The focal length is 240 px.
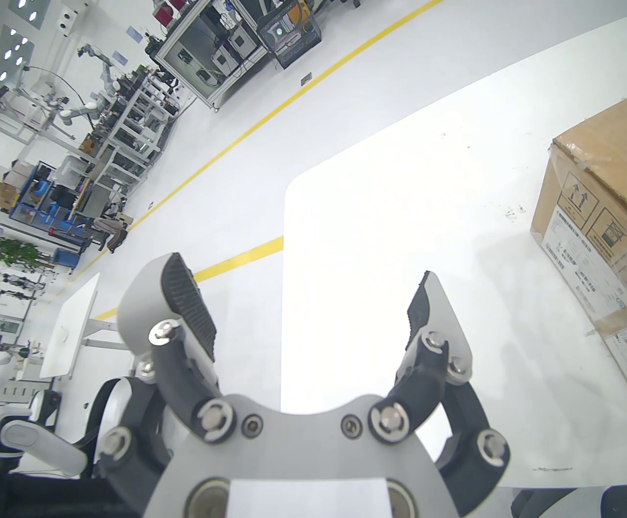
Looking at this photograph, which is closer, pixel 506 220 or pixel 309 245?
pixel 506 220

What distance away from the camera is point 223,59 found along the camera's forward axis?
100.15 inches

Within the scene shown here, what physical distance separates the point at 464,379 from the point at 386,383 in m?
0.29

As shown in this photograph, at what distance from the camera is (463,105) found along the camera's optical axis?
1.331ft

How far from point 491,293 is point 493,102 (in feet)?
1.09

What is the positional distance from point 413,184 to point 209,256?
5.831ft

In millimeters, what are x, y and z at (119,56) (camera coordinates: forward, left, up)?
(4565, 4024, 4401)

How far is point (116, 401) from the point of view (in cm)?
130.5

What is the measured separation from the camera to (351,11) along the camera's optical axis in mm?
1985

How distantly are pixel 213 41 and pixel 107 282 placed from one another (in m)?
3.47

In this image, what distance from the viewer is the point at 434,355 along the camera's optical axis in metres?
0.08

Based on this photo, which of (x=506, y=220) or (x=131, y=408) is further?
(x=506, y=220)

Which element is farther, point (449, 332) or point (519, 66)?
point (519, 66)

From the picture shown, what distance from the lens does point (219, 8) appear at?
8.304 ft

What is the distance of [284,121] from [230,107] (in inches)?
51.57

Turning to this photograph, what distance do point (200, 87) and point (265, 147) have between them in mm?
1714

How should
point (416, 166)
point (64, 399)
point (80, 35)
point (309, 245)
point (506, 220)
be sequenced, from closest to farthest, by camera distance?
point (506, 220), point (416, 166), point (309, 245), point (64, 399), point (80, 35)

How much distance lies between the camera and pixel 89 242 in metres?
4.76

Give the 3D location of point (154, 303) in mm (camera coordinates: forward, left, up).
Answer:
(85, 56, -16)

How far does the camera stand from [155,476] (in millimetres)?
60

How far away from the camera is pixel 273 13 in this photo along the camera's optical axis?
6.426 ft

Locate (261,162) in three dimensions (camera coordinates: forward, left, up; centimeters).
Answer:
(193.4, 36.6, 82.3)

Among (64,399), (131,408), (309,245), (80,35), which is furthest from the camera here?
(80,35)
